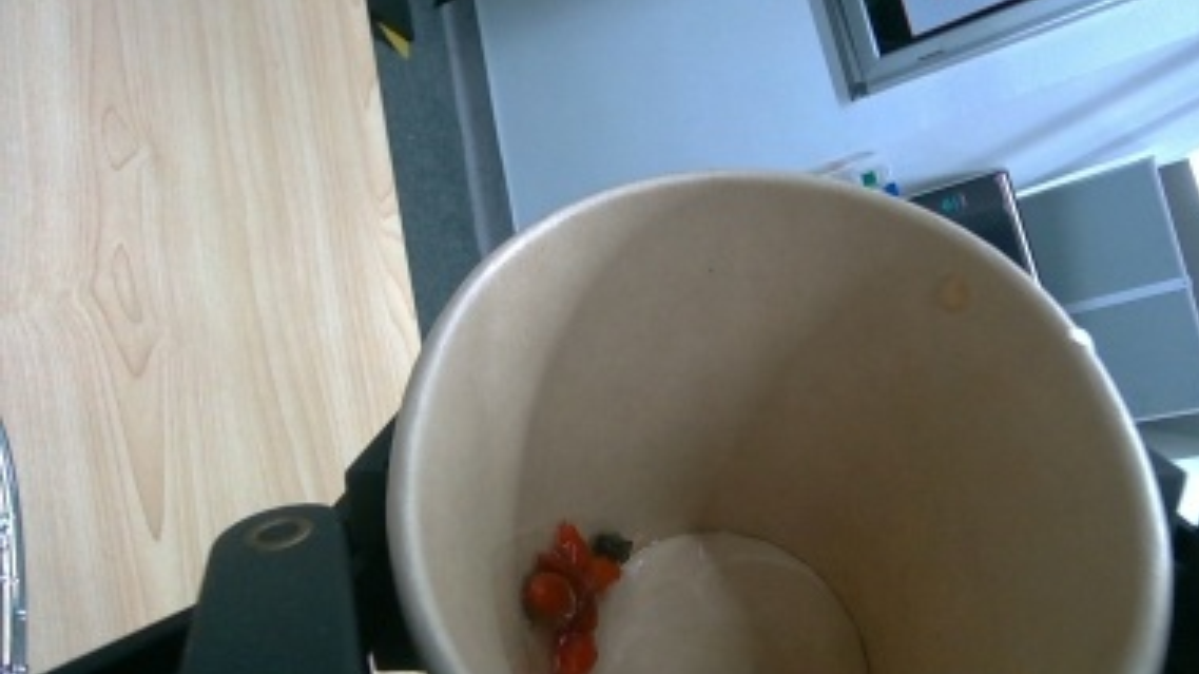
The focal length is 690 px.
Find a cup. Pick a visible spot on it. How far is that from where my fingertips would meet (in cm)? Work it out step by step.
Where the fingertips would meet: pixel (723, 387), depth ~ 11.2 cm
Cup: pixel (776, 476), depth ~ 13.1 cm
Forward = object depth - fingertip depth = 13.1 - 11.2 = 1.9 cm
Right of the fingertips ~ 1.2 cm
Down from the fingertips ~ 1.8 cm
Total distance = sqrt(forward**2 + right**2 + down**2) = sqrt(1.9**2 + 1.2**2 + 1.8**2) = 2.9 cm
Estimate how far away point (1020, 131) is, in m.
1.472
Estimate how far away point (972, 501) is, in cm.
9.0
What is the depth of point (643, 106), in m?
1.569
